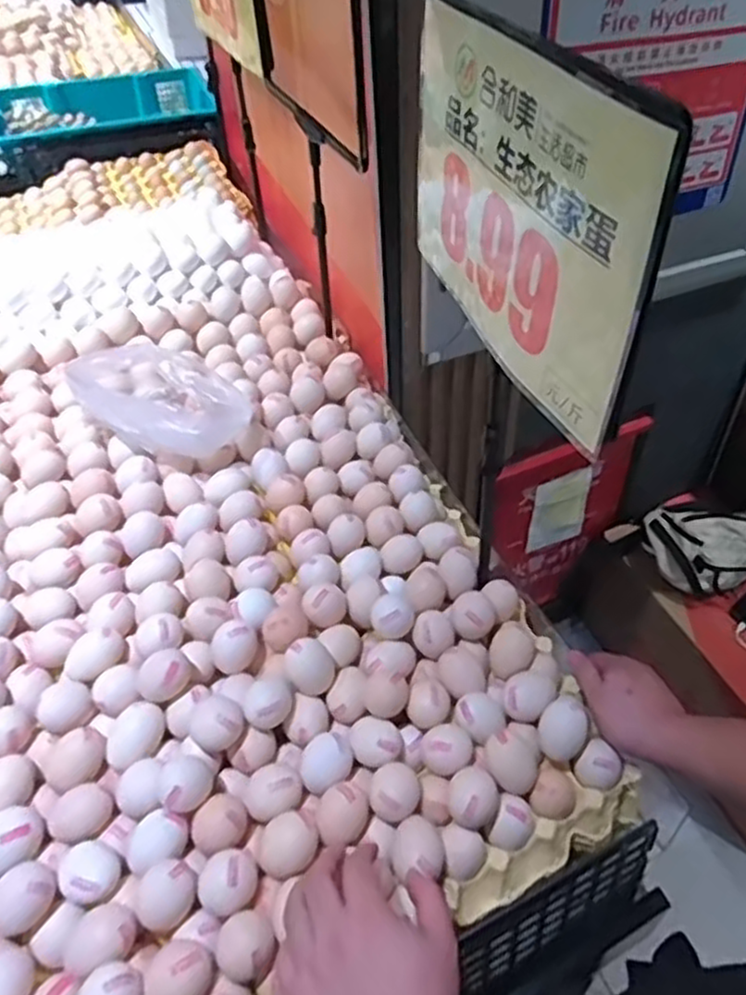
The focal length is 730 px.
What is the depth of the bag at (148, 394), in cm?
90.4
